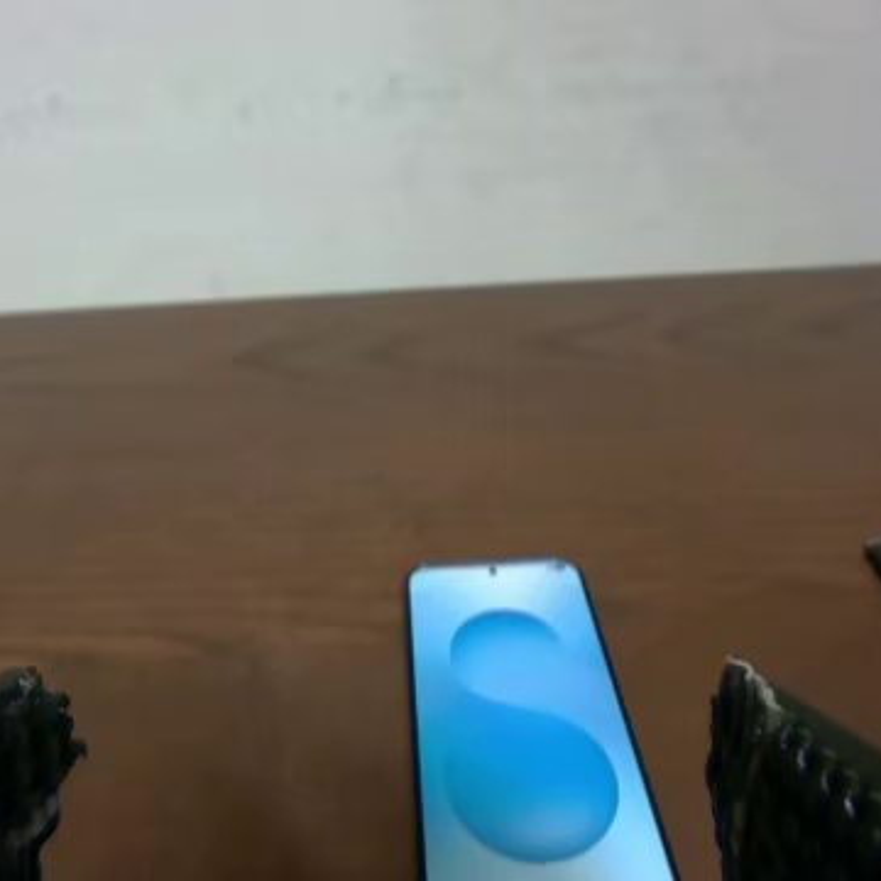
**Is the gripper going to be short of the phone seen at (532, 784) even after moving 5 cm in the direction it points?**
yes

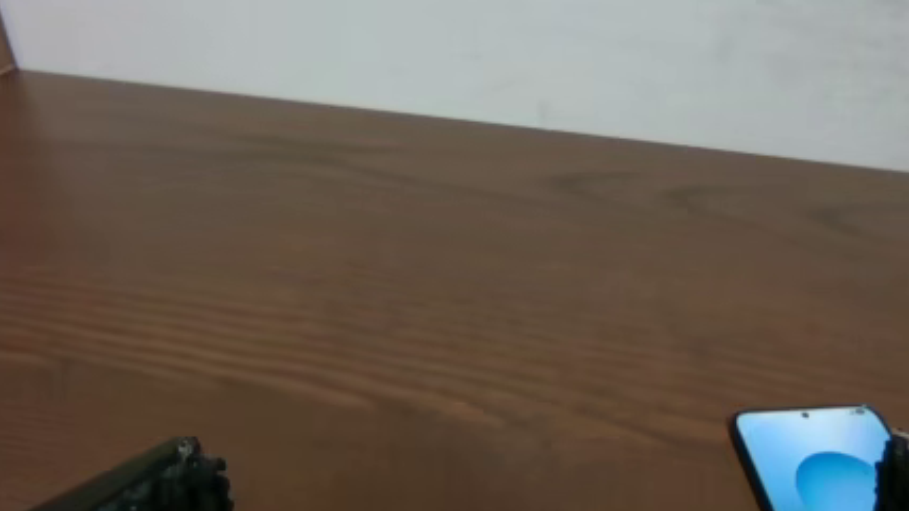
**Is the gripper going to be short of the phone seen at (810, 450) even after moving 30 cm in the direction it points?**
no

